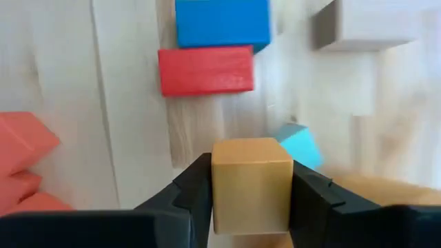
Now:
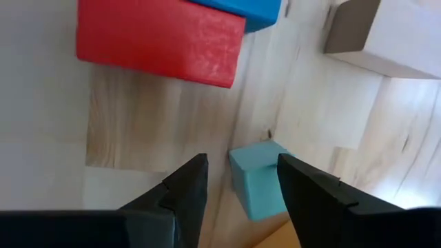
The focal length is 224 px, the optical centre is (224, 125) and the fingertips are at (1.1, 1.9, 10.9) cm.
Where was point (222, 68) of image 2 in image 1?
[245, 78]
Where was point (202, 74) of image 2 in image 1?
[233, 85]
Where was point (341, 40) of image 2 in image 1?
[321, 37]
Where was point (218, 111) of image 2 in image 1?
[251, 109]
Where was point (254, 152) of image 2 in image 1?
[284, 132]
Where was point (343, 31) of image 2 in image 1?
[323, 31]
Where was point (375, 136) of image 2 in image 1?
[385, 100]
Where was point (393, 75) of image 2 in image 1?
[379, 49]
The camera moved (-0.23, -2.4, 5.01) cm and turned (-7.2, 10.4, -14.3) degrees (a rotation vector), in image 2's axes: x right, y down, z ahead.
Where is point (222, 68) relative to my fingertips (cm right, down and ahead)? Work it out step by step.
Match in image 1: (245, 78)
Lens distortion: small
Without the rotation = (245, 78) rotated by (7.2, -10.4, 14.3) degrees = (220, 50)
Parallax in y = 50 - 68 = -18 px
Pixels from centre = 50 - 125 = -75 px
Depth = (focal length * move down - pixels from centre * move ahead) / parallax = (224 * (-2.4) - (-75) * 5.01) / (-18) = (-537.6 - (-375.75)) / (-18) = -161.85 / (-18) = 9.0 cm
Right of the camera = (x - centre x) * depth / focal length = (222 - 224) * 9.0 / 224 = -0.1 cm
Down from the camera = (y - centre y) * depth / focal length = (68 - 125) * 9.0 / 224 = -2.3 cm
Offset = (right, down, depth) - fingertips = (-0.1, -2.3, 9.0) - (1.1, 1.9, 10.9) = (-1.2, -4.2, -1.9) cm
Between the fingers? no
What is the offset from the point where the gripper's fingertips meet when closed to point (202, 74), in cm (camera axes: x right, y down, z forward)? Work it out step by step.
Match in image 1: (233, 85)
Lens distortion: small
Without the rotation = (233, 85) rotated by (7.2, -10.4, 14.3) degrees = (206, 54)
Parallax in y = 54 - 74 = -20 px
Pixels from centre = 54 - 125 = -71 px
Depth = (focal length * move down - pixels from centre * move ahead) / parallax = (224 * (-2.4) - (-71) * 5.01) / (-20) = (-537.6 - (-355.71)) / (-20) = -181.89 / (-20) = 9.1 cm
Right of the camera = (x - centre x) * depth / focal length = (202 - 224) * 9.1 / 224 = -0.9 cm
Down from the camera = (y - centre y) * depth / focal length = (74 - 125) * 9.1 / 224 = -2.1 cm
Offset = (right, down, depth) - fingertips = (-0.9, -2.1, 9.1) - (1.1, 1.9, 10.9) = (-2.0, -4.0, -1.8) cm
Between the fingers? no
